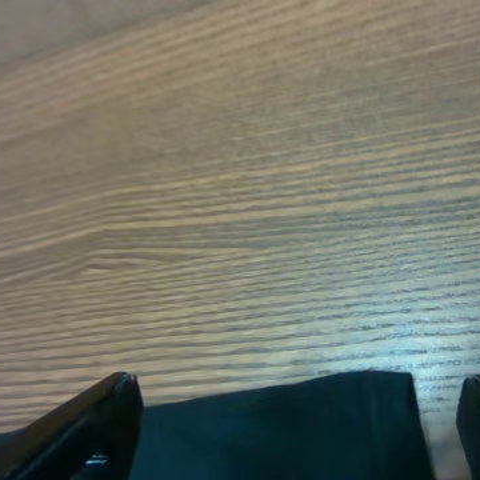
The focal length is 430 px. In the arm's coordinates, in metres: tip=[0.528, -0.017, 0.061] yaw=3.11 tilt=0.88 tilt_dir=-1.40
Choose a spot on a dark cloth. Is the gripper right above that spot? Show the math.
Dark cloth: pixel (331, 427)
Going straight down, the gripper lands at: (344, 411)
Error right in the image ≈ -0.004 m
Error up in the image ≈ -0.005 m
Image right, in the arm's axes = (cos(yaw), sin(yaw)) = (cos(3.11), sin(3.11)) = (-1.000, 0.032)
Image up, in the arm's axes = (-sin(yaw), cos(yaw)) = (-0.032, -1.000)
Move = error right * image right + error up * image up = -0.004 * (-1.000, 0.032) + (-0.005) * (-0.032, -1.000) = (0.004, 0.005) m
New position = tip + move = (0.528, -0.017) + (0.004, 0.005) = (0.532, -0.012) m
Distance to move = sqrt(0.004^2 + 0.005^2) = 0.006 m
Lined up (within 0.02 m)? 0.006 < 0.02, so yes
